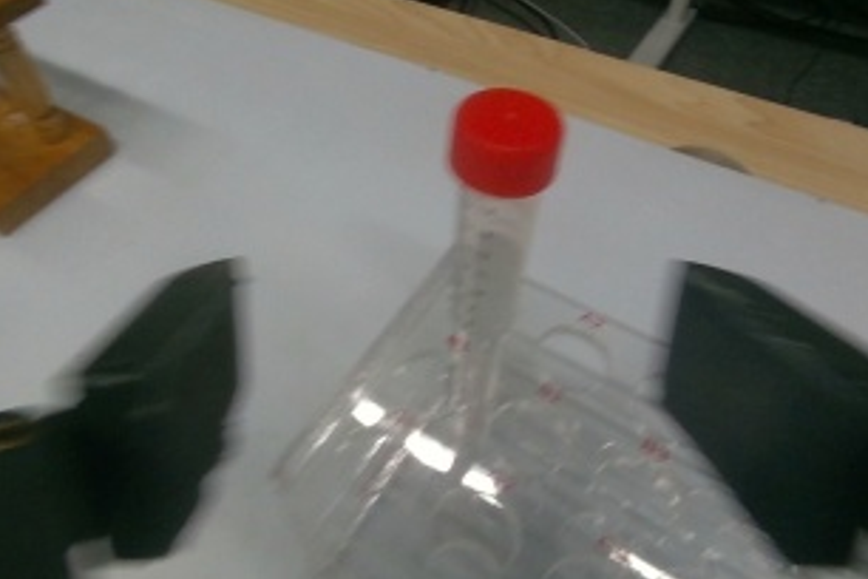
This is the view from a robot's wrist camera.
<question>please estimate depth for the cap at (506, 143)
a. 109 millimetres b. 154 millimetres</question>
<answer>a.</answer>
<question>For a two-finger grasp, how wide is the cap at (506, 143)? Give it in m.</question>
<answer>0.019 metres</answer>
